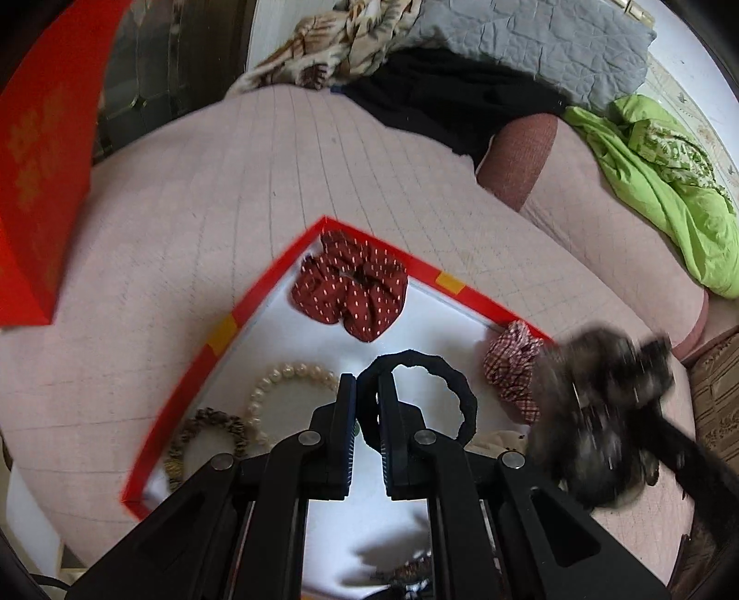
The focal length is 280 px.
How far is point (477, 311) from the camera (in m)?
0.25
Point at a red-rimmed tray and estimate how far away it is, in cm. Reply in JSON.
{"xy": [259, 300], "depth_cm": 19.0}
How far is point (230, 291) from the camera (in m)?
0.20
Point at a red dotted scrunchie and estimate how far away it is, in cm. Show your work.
Pixel: (351, 291)
Opposite edges: (301, 262), (402, 307)
Span in pixels = sqrt((402 - 301)^2 + (307 - 262)^2) = 111 px
Real span: about 8.0 cm
Distance from the camera = focal length * real span / span in pixels = 280 * 8.0 / 111 = 20.2 cm
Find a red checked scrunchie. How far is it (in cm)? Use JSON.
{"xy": [511, 369], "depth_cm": 20.6}
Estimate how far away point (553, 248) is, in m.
0.41
